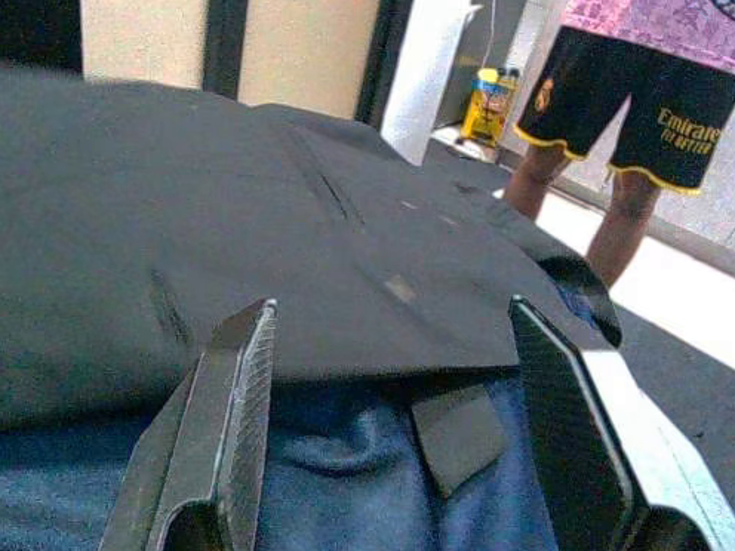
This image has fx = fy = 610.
How wide is the garment at [682, 98], so I know how far to open the claw?
[a] 37.2 centimeters [b] 21.1 centimeters [c] 65.8 centimeters [d] 11.9 centimeters

b

If I'm looking through this camera, how far away is the garment at [682, 98]?
[a] 97.5 centimeters [b] 140.7 centimeters [c] 67.6 centimeters [d] 203.0 centimeters

a

Measure the garment at [682, 98] for me, longest side.
[a] 30.4 centimeters [b] 15.2 centimeters [c] 60.9 centimeters [d] 7.6 centimeters

a

